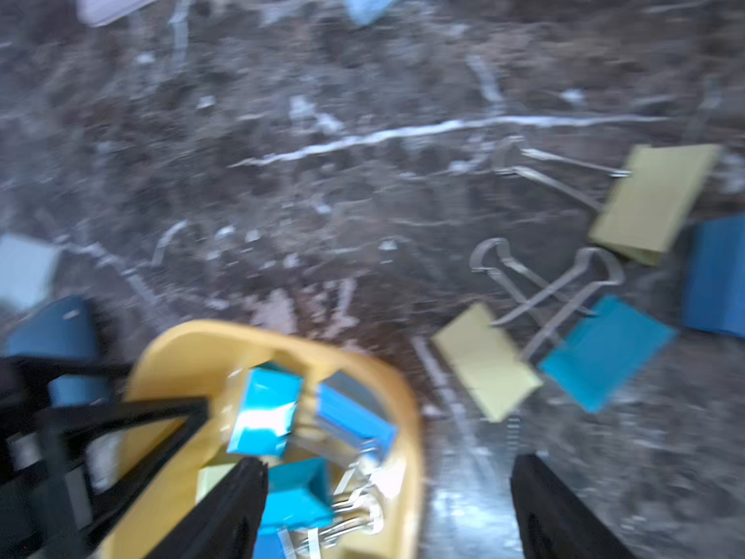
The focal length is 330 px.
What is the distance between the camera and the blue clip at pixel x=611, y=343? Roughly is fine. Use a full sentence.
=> Along the camera's viewing axis, the blue clip at pixel x=611, y=343 is 16 cm out.
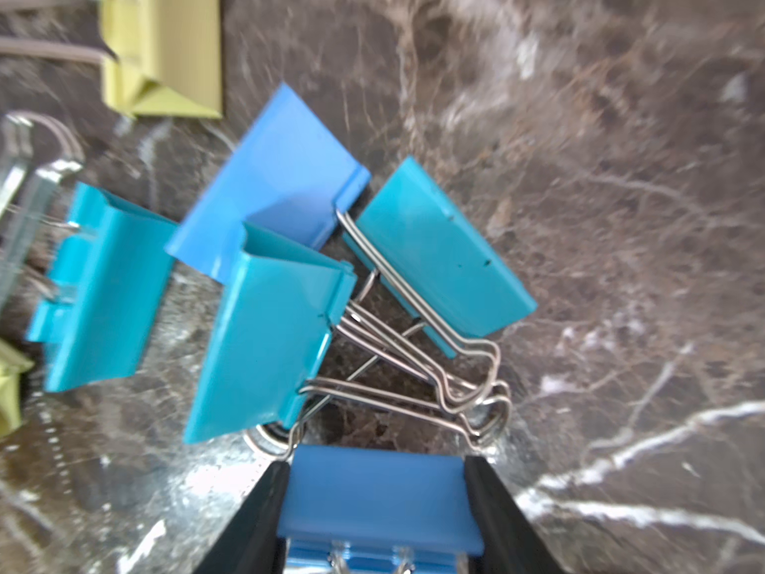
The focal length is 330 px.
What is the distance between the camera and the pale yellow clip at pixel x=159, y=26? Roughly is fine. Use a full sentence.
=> Along the camera's viewing axis, the pale yellow clip at pixel x=159, y=26 is 9 cm out.
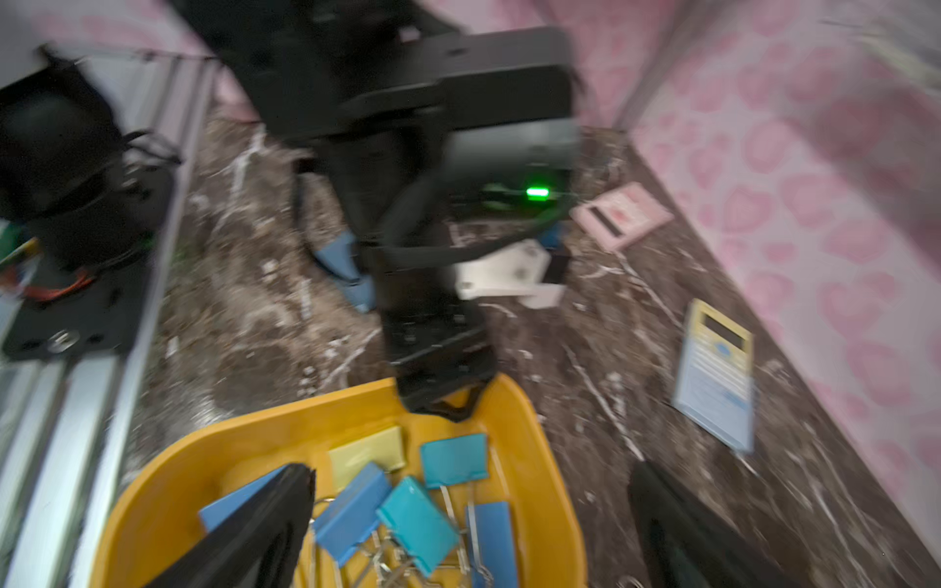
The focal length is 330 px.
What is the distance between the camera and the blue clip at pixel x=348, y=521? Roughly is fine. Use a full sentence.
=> Along the camera's viewing axis, the blue clip at pixel x=348, y=521 is 21 cm out.
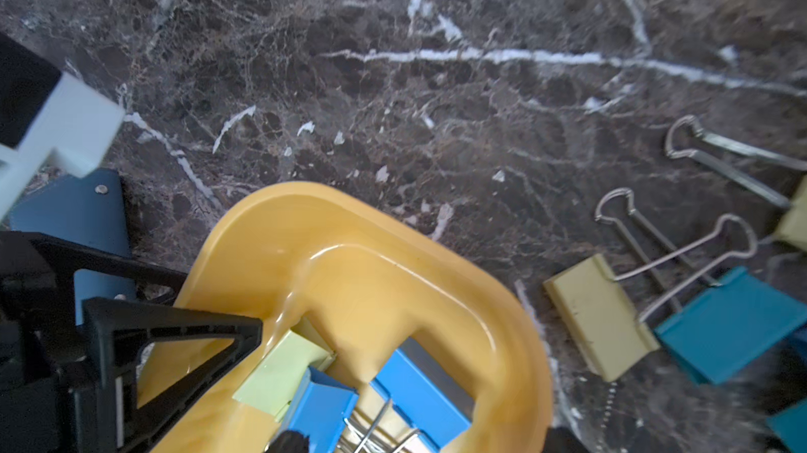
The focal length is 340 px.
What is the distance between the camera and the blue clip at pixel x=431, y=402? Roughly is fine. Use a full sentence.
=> Along the camera's viewing axis, the blue clip at pixel x=431, y=402 is 17 cm out.
